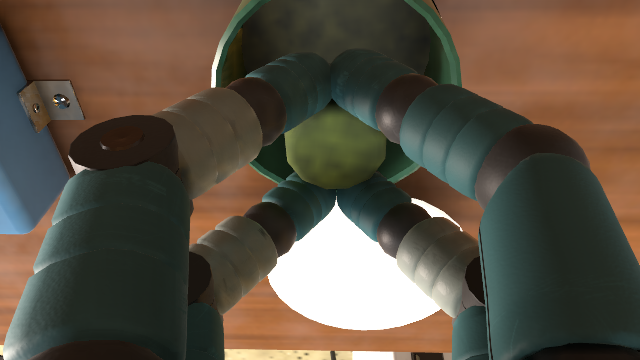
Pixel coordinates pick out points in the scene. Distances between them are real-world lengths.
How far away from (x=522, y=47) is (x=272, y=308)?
0.969ft

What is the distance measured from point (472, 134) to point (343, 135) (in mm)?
43

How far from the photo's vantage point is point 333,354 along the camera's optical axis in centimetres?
207.3

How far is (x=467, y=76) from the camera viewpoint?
0.870 ft

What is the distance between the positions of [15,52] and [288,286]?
0.725 ft

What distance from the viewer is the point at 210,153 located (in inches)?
3.30

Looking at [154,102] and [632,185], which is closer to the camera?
[154,102]

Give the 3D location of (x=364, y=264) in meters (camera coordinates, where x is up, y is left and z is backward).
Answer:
(-0.063, -0.033, -0.331)

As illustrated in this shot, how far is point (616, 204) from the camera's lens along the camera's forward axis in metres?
0.32

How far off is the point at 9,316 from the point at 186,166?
46.5 cm

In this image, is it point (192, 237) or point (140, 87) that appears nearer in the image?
point (140, 87)

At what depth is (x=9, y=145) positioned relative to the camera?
255 mm

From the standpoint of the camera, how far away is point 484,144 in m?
0.08

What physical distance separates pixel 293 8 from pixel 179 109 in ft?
0.32

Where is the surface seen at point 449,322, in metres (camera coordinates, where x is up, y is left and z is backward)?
(-0.133, -0.121, -0.416)

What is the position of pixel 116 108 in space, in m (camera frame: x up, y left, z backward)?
(0.046, 0.130, -0.286)

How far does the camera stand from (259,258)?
0.365 ft

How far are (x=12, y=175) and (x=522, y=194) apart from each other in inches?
11.14

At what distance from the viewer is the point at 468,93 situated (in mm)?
90

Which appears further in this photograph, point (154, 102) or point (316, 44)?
point (154, 102)

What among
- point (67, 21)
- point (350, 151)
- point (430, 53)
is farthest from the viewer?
point (67, 21)

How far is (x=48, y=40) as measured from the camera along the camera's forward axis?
0.26m

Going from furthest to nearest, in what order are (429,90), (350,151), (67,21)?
(67,21) > (350,151) > (429,90)
